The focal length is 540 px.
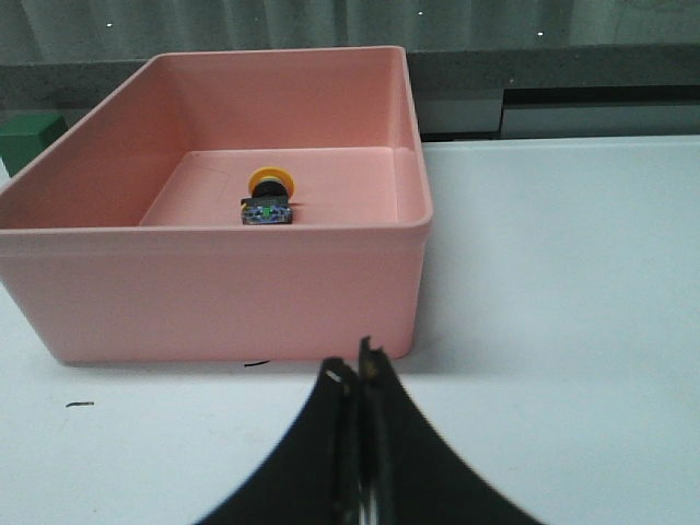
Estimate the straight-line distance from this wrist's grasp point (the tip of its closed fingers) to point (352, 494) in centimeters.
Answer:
4.0

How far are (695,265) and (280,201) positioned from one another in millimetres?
304

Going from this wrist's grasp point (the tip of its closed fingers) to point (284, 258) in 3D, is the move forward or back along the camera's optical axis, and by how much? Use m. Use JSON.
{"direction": "forward", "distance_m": 0.153}

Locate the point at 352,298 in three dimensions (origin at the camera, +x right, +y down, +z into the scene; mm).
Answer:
(3, 26, 285)

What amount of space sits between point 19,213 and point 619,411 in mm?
349

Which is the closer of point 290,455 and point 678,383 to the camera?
point 290,455

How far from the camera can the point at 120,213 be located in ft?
1.390

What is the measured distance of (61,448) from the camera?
0.922 ft

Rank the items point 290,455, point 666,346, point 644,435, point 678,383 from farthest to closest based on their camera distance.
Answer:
point 666,346
point 678,383
point 644,435
point 290,455

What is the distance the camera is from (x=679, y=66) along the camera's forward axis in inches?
20.31

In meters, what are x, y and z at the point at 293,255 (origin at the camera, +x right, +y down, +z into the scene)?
(-0.026, 0.003, 0.268)

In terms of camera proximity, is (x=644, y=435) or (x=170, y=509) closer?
(x=170, y=509)

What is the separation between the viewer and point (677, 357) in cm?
31.7

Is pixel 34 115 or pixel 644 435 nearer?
pixel 644 435

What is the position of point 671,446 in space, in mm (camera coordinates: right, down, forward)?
(161, 98, 270)

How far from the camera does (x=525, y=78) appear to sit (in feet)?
1.737

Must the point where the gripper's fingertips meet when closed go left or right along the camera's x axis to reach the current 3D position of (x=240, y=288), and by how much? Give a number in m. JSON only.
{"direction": "left", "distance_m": 0.059}

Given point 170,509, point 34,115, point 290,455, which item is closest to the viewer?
point 290,455

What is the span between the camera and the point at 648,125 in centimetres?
56.5

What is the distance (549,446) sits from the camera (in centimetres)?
27.2

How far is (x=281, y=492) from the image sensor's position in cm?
6.7

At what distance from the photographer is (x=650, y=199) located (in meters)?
0.458

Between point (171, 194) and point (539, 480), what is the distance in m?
0.380

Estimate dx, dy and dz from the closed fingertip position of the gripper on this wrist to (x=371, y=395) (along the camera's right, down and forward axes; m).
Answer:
(0.001, -0.007, -0.023)

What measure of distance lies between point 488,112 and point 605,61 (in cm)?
11.4

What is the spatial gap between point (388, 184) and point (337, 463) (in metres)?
0.430

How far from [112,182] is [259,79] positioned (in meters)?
0.184
